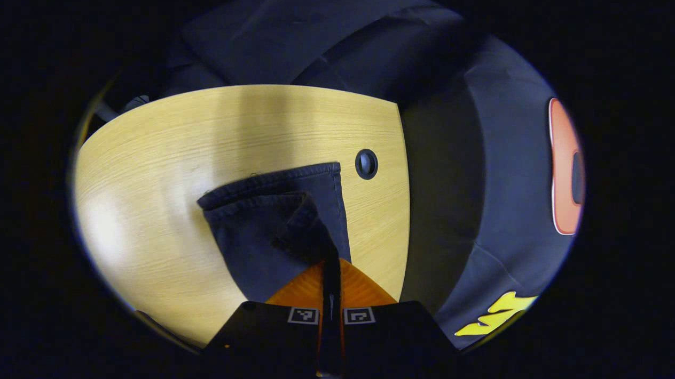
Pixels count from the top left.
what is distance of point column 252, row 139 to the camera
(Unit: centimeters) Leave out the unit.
17.6
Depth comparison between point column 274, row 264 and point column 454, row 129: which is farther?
point column 454, row 129
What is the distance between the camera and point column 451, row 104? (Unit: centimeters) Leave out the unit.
23.3
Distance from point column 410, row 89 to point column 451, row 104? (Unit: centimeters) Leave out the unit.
11.6
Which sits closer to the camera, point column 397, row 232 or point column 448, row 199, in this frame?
point column 448, row 199
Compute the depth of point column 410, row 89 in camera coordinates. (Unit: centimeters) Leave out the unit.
30.5
